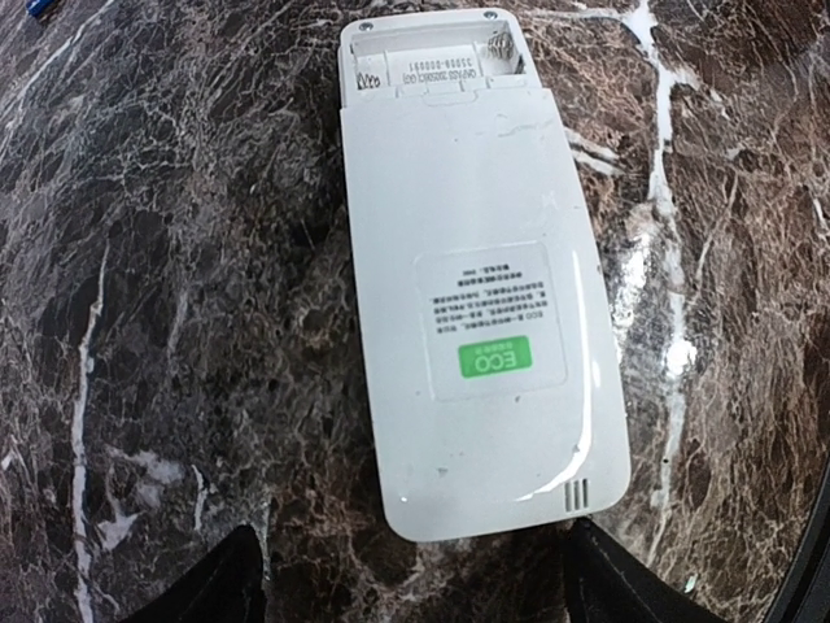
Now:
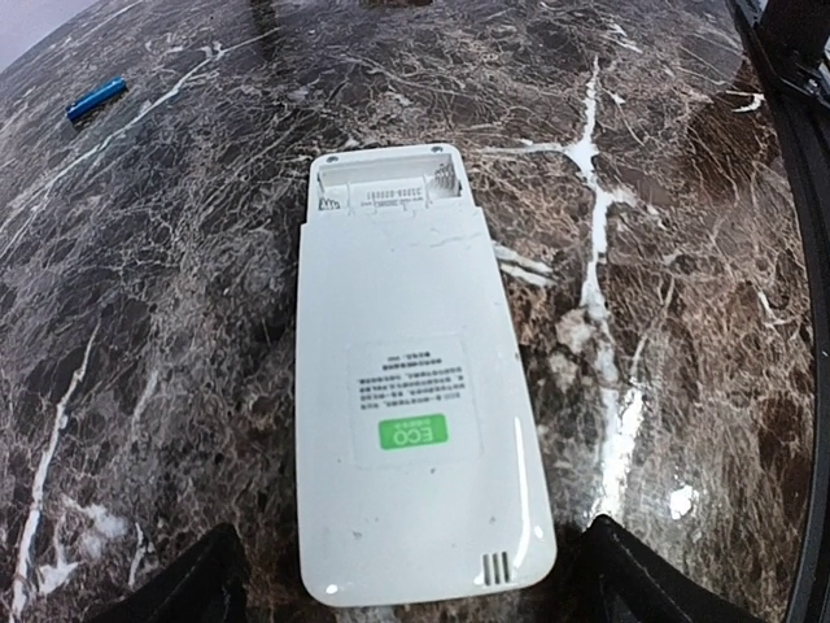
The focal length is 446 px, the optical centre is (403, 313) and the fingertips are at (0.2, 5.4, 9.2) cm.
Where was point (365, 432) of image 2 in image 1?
[443, 360]
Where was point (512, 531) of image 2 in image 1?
[593, 457]
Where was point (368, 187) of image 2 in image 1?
[410, 57]
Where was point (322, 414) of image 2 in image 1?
[395, 340]
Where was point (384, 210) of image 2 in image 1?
[437, 89]
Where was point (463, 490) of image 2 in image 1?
[547, 418]
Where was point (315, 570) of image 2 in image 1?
[400, 509]
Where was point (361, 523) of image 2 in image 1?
[445, 459]
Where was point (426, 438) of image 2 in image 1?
[509, 363]
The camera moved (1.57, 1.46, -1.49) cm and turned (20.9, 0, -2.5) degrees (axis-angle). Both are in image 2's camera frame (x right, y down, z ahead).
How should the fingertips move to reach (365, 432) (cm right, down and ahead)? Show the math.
Same point in image 1: (443, 360)
Lens distortion: small
Corrected for the turn = (443, 360) rotated by (-20.9, 0, 2.5) degrees = (441, 541)
Shift in y = 541 - 432 = 109 px
Pixels from centre = 541 - 313 = 228 px
Depth = (focal length * move down - pixels from centre * move ahead) / shift = (446 * 1.46 - 228 * (-1.49)) / 109 = (651.16 - (-339.72)) / 109 = 990.88 / 109 = 9.1 cm
Right of the camera = (x - centre x) * depth / focal length = (365 - 403) * 9.1 / 446 = -0.8 cm
Down from the camera = (y - centre y) * depth / focal length = (432 - 313) * 9.1 / 446 = 2.4 cm
Offset = (right, down, depth) - fingertips = (-0.8, 2.4, 9.1) - (0.2, 5.4, 9.2) = (-1.0, -3.0, -0.1) cm
Between the fingers? no
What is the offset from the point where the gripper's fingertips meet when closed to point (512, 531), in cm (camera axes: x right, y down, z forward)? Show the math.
Same point in image 1: (593, 457)
Lens distortion: large, but it has little effect on this depth
Corrected for the turn = (593, 457) rotated by (-20.9, 0, 2.5) degrees = (624, 683)
Shift in y = 683 - 531 = 152 px
Pixels from centre = 683 - 313 = 370 px
Depth = (focal length * move down - pixels from centre * move ahead) / shift = (446 * 1.46 - 370 * (-1.49)) / 152 = (651.16 - (-551.3)) / 152 = 1202.46 / 152 = 7.9 cm
Right of the camera ≈ 2.2 cm
Down from the camera ≈ 4.3 cm
Offset = (right, down, depth) - fingertips = (2.2, 4.3, 7.9) - (0.2, 5.4, 9.2) = (2.0, -1.1, -1.3) cm
Between the fingers? maybe
